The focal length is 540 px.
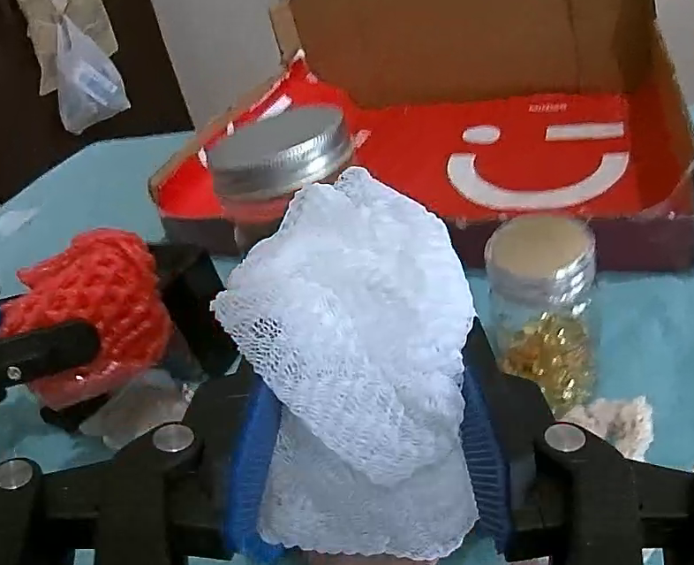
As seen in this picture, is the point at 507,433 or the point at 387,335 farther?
the point at 387,335

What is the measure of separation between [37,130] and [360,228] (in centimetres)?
153.9

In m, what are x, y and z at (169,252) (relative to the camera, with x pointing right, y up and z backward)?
(-0.093, 0.014, -0.275)

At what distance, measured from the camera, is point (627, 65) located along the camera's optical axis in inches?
16.05

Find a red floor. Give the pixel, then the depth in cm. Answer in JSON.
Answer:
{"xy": [597, 168], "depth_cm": 34.6}

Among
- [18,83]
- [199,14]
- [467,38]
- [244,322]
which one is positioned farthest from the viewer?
[199,14]

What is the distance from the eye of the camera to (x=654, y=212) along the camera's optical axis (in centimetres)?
22.6

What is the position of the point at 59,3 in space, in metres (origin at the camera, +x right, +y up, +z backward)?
(-0.838, 0.759, -1.249)

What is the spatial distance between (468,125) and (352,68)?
5.90 inches

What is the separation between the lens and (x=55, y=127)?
1.367 metres

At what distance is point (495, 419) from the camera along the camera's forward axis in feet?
0.273

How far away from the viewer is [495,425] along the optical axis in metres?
0.082

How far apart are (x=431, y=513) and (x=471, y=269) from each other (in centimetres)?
21.1

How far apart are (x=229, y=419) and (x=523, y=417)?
0.156 feet

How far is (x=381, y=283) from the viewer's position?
10.5 centimetres

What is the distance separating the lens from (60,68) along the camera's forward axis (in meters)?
1.269

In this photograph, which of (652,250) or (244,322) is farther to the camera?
(652,250)

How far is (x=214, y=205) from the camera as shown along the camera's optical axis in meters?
0.412

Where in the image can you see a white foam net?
(358, 320)
